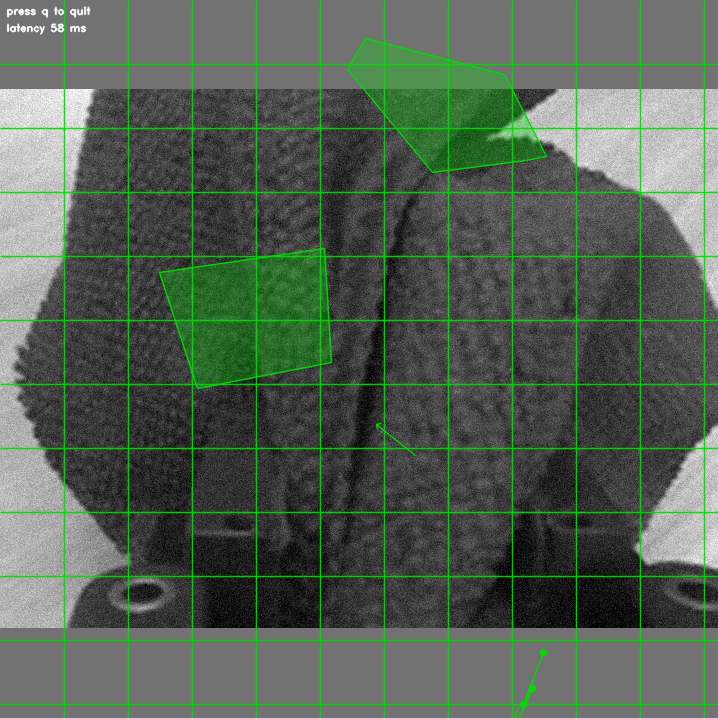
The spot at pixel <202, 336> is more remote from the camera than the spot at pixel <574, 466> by 21 millimeters.
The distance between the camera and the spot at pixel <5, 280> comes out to 197 millimeters.
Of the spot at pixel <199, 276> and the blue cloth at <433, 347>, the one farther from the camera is the spot at pixel <199, 276>.
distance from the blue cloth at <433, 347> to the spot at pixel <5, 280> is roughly 148 millimeters
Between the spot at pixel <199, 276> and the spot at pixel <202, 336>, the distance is 8 millimeters.
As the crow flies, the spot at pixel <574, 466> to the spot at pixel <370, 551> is 26 millimeters.
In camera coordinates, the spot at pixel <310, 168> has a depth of 93 millimeters.
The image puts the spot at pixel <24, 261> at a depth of 201 millimeters.
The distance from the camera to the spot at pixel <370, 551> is 84 millimeters.
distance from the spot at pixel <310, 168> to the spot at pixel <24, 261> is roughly 134 millimeters
